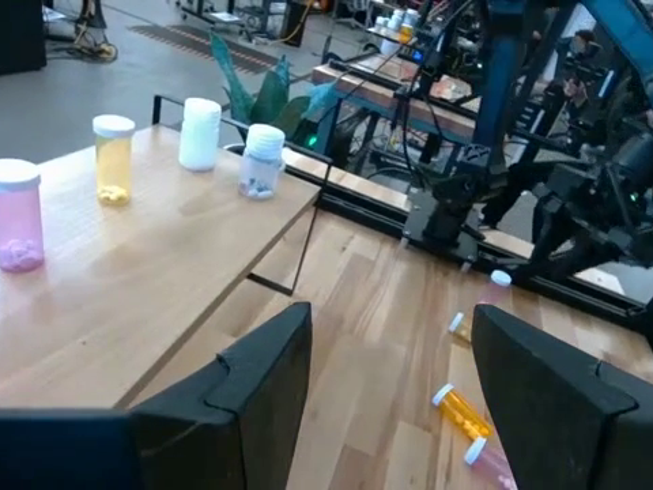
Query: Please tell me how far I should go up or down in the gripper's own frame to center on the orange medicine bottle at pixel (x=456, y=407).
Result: Go 24.8 centimeters down.
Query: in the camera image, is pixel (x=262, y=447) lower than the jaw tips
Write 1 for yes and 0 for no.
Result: 1.
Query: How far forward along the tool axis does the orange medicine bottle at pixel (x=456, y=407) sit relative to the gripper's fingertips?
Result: 26.8 centimeters in the pointing direction.
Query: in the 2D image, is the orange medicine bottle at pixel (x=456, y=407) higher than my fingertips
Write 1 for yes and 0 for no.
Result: 0.
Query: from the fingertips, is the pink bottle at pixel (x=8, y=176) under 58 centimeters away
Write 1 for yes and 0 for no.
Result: 1
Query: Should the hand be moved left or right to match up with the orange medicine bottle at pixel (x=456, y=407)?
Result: Easy: right.
